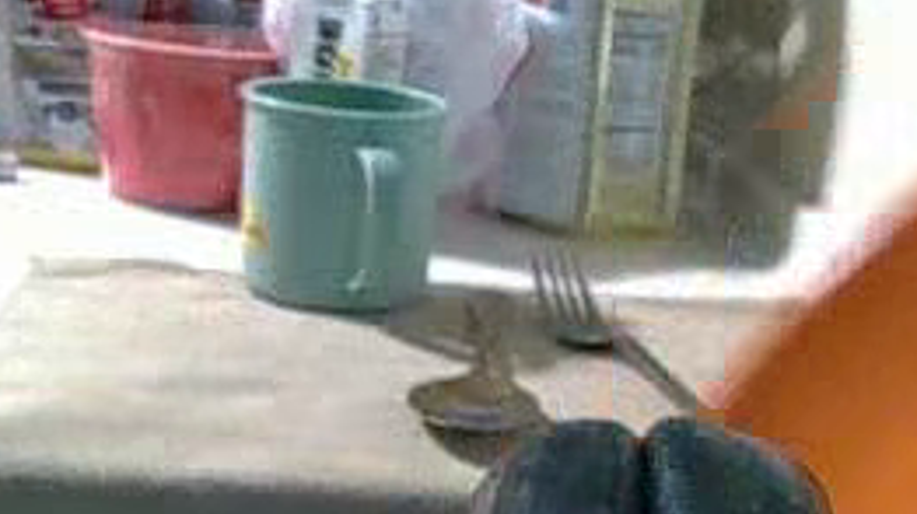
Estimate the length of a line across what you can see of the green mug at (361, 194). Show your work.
Real size ≈ 7.7 cm
Endpoints: (243, 194), (435, 194)
Size in pixels = 435 − 243 = 192 px
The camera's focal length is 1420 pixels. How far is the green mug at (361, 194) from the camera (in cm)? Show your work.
Depth = focal length × real size / size in pixels = 1420 × 7.7 / 192 = 56.9 cm
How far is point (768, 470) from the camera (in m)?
0.09
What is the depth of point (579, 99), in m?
0.72
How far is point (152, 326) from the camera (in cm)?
52.0
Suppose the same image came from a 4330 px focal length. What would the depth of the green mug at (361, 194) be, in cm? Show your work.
Depth = focal length × real size / size in pixels = 4330 × 7.7 / 192 = 173.7 cm
